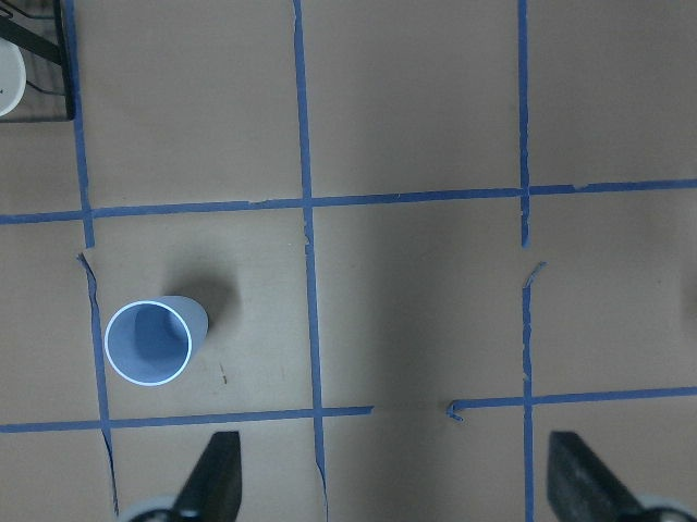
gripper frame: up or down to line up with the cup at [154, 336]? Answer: Down
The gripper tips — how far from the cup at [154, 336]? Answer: Approximately 45 cm
